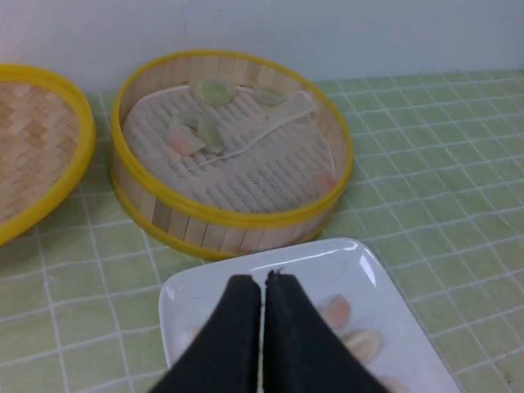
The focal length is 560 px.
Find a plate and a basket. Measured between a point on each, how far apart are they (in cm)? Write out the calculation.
Plate: at (335, 266), depth ≈ 56.6 cm
Basket: at (210, 232), depth ≈ 51.9 cm
Offset in the image plane ≈ 12.8 cm
Depth offset = 56.6 − 51.9 = 4.7 cm
Total distance = √(offset in the image plane² + depth offset²) = √(12.8² + 4.7²) = 13.6 cm
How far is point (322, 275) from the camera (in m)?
0.56
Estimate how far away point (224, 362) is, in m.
0.08
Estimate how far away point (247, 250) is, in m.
0.54
